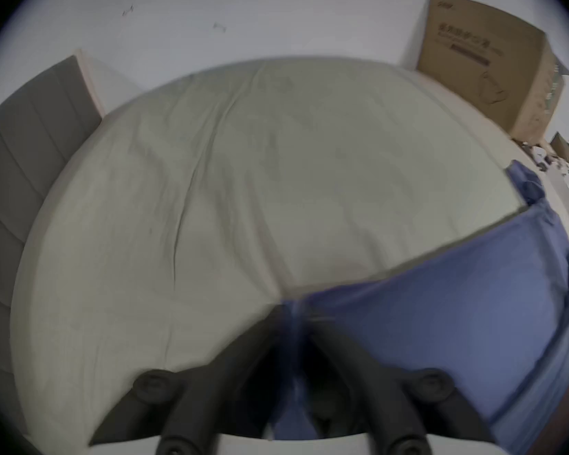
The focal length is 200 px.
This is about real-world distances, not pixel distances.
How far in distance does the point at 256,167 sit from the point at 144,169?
15.7 cm

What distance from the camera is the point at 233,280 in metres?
0.129

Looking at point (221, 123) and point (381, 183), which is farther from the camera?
point (221, 123)

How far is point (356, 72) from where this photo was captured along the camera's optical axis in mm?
418

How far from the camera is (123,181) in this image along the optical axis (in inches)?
7.89

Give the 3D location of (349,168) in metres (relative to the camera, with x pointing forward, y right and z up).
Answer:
(0.181, 0.064, 0.059)

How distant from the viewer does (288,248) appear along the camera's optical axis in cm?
13.9

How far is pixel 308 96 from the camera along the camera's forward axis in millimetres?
290

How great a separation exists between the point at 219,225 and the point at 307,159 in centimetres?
10.8

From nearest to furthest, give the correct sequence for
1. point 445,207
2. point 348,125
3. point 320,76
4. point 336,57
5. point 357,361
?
point 357,361
point 445,207
point 348,125
point 320,76
point 336,57

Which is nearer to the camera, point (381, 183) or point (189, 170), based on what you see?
point (381, 183)

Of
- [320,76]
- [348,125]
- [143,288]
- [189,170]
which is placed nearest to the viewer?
[143,288]

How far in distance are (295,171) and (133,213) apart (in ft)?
0.574

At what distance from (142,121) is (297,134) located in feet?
1.205

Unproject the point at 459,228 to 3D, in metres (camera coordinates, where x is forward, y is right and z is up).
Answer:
(0.138, 0.168, -0.001)

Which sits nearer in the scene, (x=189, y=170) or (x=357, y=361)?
(x=357, y=361)

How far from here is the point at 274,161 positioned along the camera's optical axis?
0.625 feet

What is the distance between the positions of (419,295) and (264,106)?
31.6cm

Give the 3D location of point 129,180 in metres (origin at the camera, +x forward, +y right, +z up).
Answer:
(0.201, -0.204, 0.061)

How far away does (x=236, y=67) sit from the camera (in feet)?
1.639

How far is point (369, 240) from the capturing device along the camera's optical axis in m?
0.138

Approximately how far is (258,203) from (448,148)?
0.943 ft

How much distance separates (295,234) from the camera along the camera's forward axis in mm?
144
